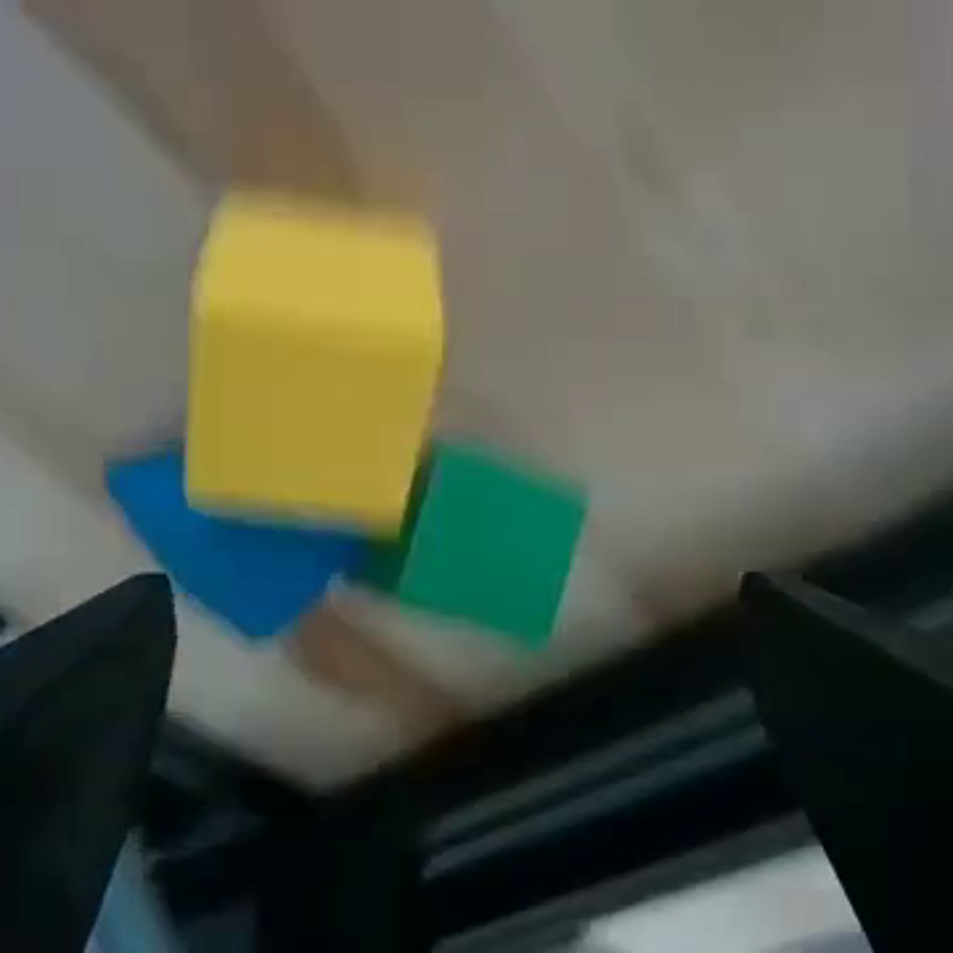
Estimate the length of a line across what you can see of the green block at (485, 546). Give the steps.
Physical span ~ 2.9 cm
Endpoints: (458, 619), (516, 465)
Span in pixels = sqrt((516 - 458)**2 + (619 - 465)**2) = 165 px
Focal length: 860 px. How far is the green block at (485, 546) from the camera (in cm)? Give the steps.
Distance from the camera = focal length * physical span / span in pixels = 860 * 2.9 / 165 = 15.1 cm
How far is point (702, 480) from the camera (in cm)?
16.0
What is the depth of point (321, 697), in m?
0.203
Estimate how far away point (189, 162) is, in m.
0.120
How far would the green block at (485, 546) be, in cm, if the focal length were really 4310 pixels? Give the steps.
Distance from the camera = focal length * physical span / span in pixels = 4310 * 2.9 / 165 = 75.8 cm
